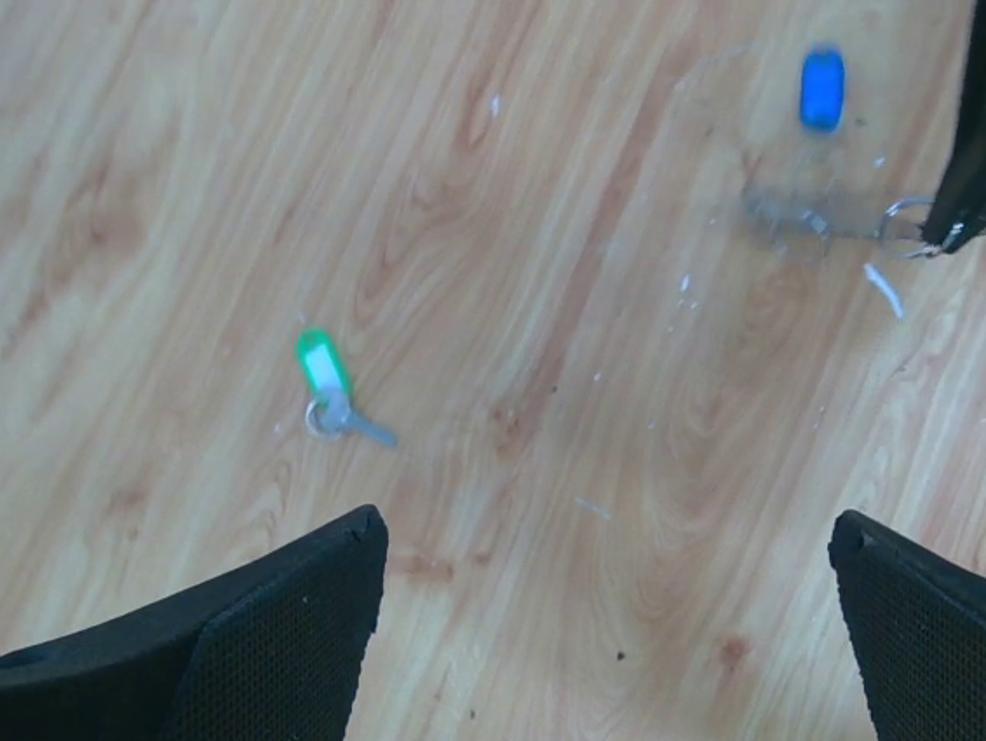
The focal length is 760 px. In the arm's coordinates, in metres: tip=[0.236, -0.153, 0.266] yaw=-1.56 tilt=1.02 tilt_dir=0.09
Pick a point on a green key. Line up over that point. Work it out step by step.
Green key: at (323, 375)
Where the gripper would land: (665, 530)
Error right in the image ≈ -0.191 m
Error up in the image ≈ 0.081 m
Image right, in the arm's axes = (cos(yaw), sin(yaw)) = (cos(-1.56), sin(-1.56)) = (0.011, -1.000)
Image up, in the arm's axes = (-sin(yaw), cos(yaw)) = (1.000, 0.011)
Move = error right * image right + error up * image up = -0.191 * (0.011, -1.000) + 0.081 * (1.000, 0.011) = (0.079, 0.192) m
New position = tip + move = (0.236, -0.153) + (0.079, 0.192) = (0.315, 0.039) m
Length of the move = sqrt(0.079^2 + 0.192^2) = 0.208 m
Lined up before the move (within 0.02 m)? 0.208 >= 0.02, so no
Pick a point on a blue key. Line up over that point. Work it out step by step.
Blue key: at (823, 88)
Where the gripper would land: (665, 530)
Error right in the image ≈ 0.085 m
Error up in the image ≈ 0.240 m
Image right, in the arm's axes = (cos(yaw), sin(yaw)) = (cos(-1.56), sin(-1.56)) = (0.011, -1.000)
Image up, in the arm's axes = (-sin(yaw), cos(yaw)) = (1.000, 0.011)
Move = error right * image right + error up * image up = 0.085 * (0.011, -1.000) + 0.240 * (1.000, 0.011) = (0.241, -0.082) m
New position = tip + move = (0.236, -0.153) + (0.241, -0.082) = (0.477, -0.235) m
Length of the move = sqrt(0.241^2 + (-0.082)^2) = 0.255 m
Lined up before the move (within 0.02 m)? 0.255 >= 0.02, so no
